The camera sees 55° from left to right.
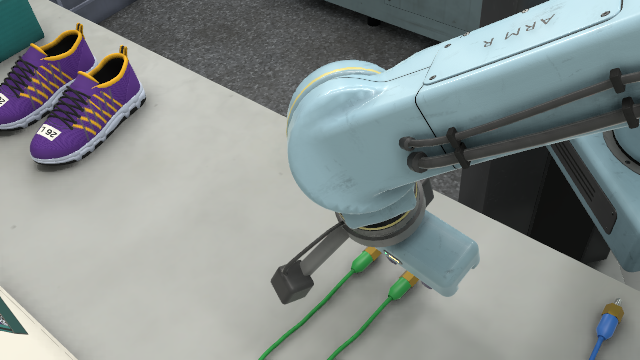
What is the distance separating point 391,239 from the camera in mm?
450

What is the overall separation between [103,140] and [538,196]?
711 mm

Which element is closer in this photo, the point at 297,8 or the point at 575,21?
the point at 575,21

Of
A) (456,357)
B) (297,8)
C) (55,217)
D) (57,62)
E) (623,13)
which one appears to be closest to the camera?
(623,13)

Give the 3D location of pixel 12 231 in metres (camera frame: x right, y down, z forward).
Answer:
(-0.349, 0.058, 0.695)

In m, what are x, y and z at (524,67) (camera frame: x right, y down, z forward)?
(0.096, -0.053, 0.286)

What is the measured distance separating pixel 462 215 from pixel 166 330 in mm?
326

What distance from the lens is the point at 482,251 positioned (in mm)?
621

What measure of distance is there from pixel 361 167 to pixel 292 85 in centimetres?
181.7

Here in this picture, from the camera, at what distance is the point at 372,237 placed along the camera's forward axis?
45.3cm

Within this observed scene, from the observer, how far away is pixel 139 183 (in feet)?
2.392

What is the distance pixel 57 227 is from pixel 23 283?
7.5 cm

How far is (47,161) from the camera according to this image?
74.4cm

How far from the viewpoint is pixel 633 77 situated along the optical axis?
0.863ft

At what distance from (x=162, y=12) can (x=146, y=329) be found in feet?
7.187

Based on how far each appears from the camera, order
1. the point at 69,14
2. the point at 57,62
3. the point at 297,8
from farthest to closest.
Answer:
the point at 297,8
the point at 69,14
the point at 57,62

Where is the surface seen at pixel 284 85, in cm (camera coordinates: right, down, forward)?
(-12.5, -33.2, 215.2)

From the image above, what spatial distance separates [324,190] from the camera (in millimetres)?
378

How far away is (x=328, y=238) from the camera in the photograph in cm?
46.9

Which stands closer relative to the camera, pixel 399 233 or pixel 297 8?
pixel 399 233

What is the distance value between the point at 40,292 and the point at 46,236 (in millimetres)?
76

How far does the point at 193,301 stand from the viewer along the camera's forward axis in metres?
0.610

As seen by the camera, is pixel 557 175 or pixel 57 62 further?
pixel 557 175
